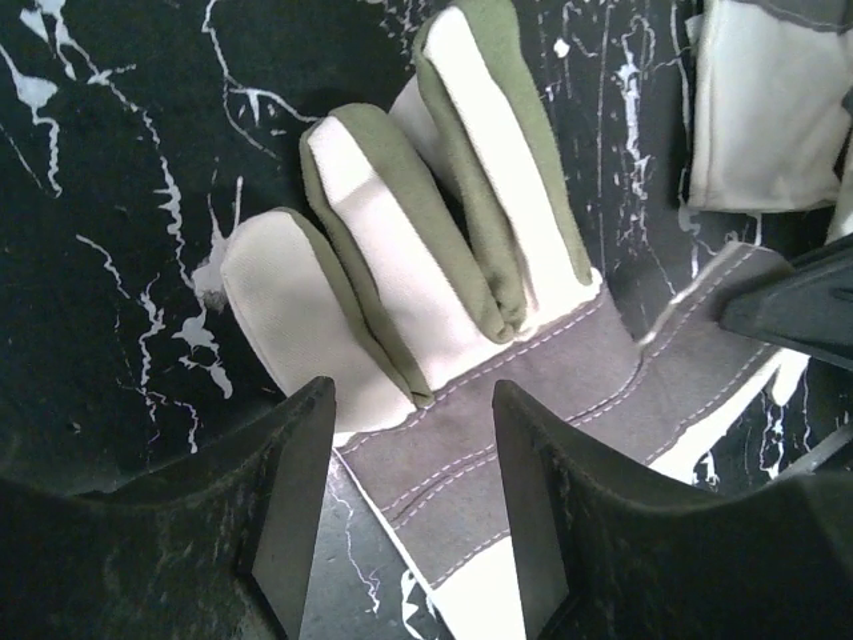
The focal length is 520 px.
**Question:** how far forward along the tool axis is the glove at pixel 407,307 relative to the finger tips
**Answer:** 2.3 centimeters

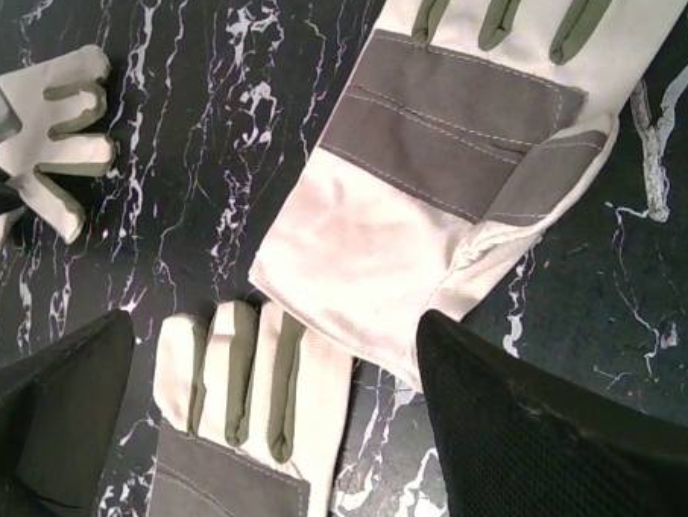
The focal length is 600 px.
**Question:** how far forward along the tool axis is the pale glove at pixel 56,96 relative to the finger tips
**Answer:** 29.8 centimeters

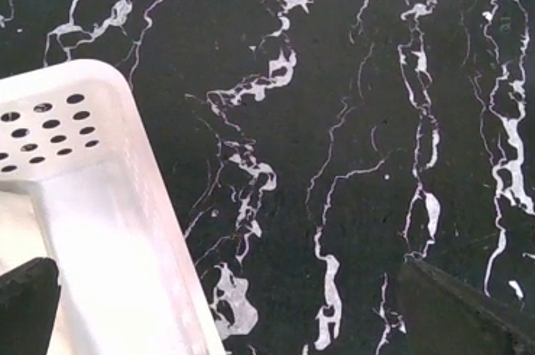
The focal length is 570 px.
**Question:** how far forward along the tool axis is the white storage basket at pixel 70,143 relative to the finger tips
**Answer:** 12.7 centimeters

